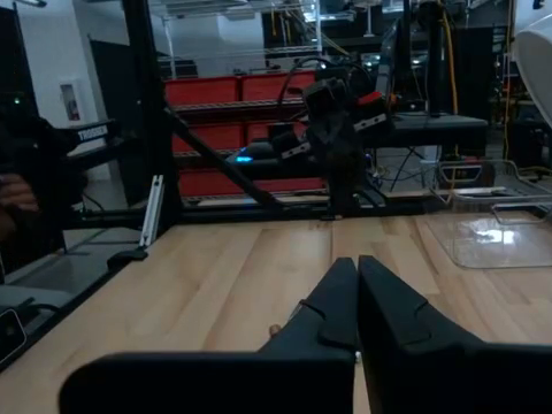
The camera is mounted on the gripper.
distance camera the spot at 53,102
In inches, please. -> approx. 152.1 in
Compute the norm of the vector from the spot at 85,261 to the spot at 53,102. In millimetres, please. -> approx. 3858 mm
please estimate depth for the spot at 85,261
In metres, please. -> approx. 0.662 m
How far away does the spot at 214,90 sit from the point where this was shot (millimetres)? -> approx. 2639 mm
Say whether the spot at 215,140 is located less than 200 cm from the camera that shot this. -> no
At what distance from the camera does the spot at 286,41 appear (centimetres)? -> approx. 405.2 cm
